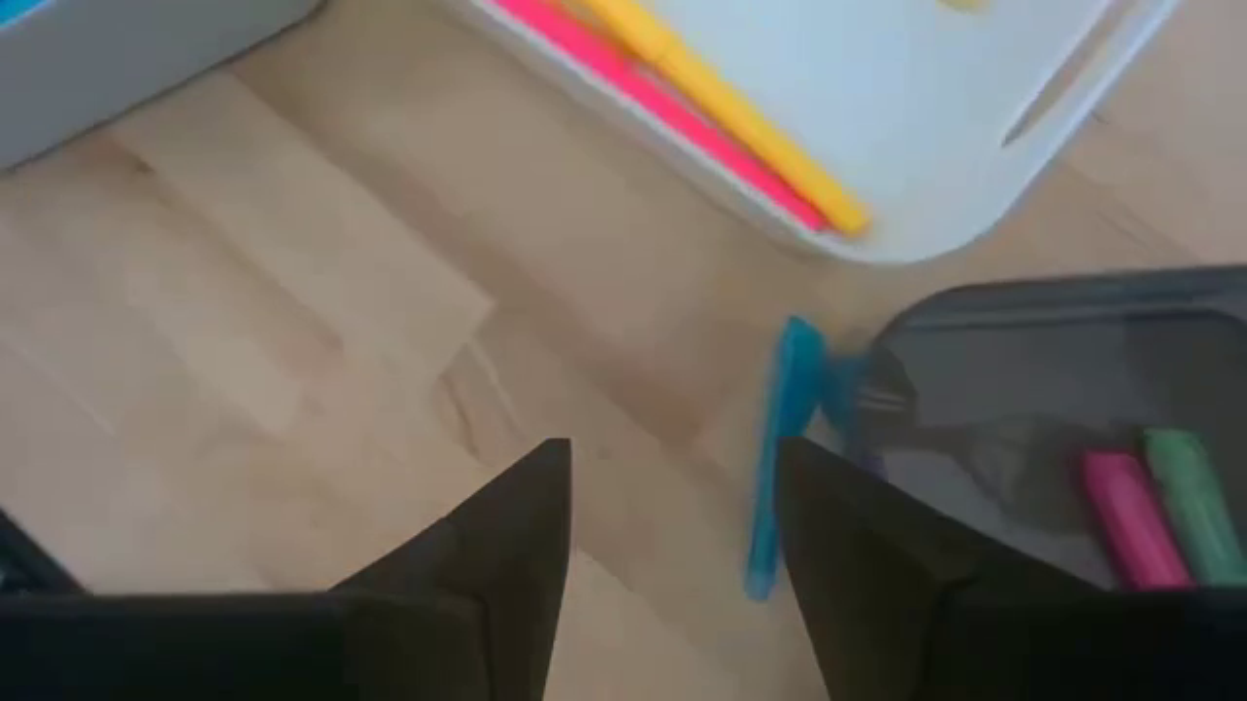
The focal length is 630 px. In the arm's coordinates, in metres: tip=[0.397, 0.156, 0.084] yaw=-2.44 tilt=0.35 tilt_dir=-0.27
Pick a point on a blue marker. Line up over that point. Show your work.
Blue marker: pixel (792, 384)
Where the gripper would land: (710, 392)
Offset right in the picture ≈ 0.024 m
Offset up in the picture ≈ 0.004 m
Picture right, in the arm's axes = (cos(yaw), sin(yaw)) = (cos(-2.44), sin(-2.44)) = (-0.764, -0.645)
Picture up, in the arm's axes = (-sin(yaw), cos(yaw)) = (0.645, -0.764)
Move = offset right × picture right + offset up × picture up = 0.024 × (-0.764, -0.645) + 0.004 × (0.645, -0.764) = (-0.016, -0.019) m
Goal = tip + move = (0.397, 0.156) + (-0.016, -0.019) = (0.381, 0.137) m
Length of the move = √((-0.016)² + (-0.019)²) = 0.025 m
Already lined up (within 0.02 m)? 0.025 ≥ 0.02, so no
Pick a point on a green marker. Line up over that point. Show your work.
Green marker: pixel (1193, 503)
Where the gripper would land: (710, 392)
Offset right in the picture ≈ 0.131 m
Offset up in the picture ≈ -0.025 m
Picture right, in the arm's axes = (cos(yaw), sin(yaw)) = (cos(-2.44), sin(-2.44)) = (-0.764, -0.645)
Picture up, in the arm's axes = (-sin(yaw), cos(yaw)) = (0.645, -0.764)
Move = offset right × picture right + offset up × picture up = 0.131 × (-0.764, -0.645) + (-0.025) × (0.645, -0.764) = (-0.116, -0.065) m
Goal = tip + move = (0.397, 0.156) + (-0.116, -0.065) = (0.281, 0.091) m
Length of the move = √((-0.116)² + (-0.065)²) = 0.133 m
Already lined up (within 0.02 m)? 0.133 ≥ 0.02, so no
